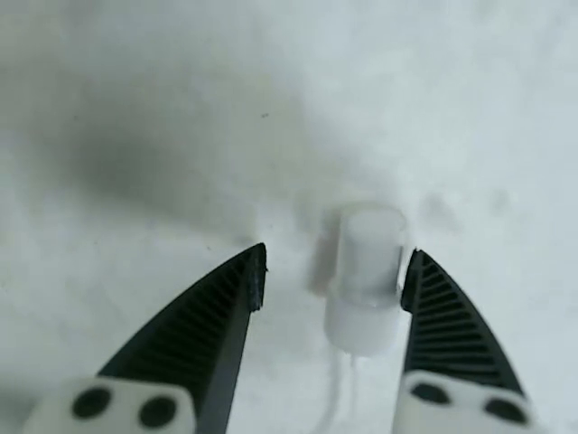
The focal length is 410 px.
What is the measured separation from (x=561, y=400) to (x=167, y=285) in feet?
0.491

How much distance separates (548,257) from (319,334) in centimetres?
7.7

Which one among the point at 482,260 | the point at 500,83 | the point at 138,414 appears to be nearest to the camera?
the point at 138,414

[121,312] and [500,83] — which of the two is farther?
[121,312]

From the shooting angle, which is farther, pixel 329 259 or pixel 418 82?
pixel 329 259

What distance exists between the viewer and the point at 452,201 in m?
0.113

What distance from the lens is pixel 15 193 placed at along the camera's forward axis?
12.4 centimetres

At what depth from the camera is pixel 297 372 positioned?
15.5cm

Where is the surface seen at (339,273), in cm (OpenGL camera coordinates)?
(1.3, -1.8, -12.7)

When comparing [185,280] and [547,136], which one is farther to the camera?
[185,280]

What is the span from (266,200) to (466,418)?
73 millimetres

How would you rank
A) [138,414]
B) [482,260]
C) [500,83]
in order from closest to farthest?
[138,414] < [500,83] < [482,260]

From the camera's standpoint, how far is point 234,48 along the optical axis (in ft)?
0.321

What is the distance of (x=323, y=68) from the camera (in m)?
0.098

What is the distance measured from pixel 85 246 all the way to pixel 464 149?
0.387 feet

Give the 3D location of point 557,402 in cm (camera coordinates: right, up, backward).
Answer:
(9.7, -6.9, -15.2)

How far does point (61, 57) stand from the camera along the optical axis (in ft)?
0.335

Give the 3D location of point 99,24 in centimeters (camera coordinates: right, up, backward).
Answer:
(-4.7, 4.6, -9.8)

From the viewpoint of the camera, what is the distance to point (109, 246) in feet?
0.431

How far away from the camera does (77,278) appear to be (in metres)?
0.140

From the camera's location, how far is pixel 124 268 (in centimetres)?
13.6

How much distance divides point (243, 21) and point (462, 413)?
92 mm

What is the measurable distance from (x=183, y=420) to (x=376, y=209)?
73 mm
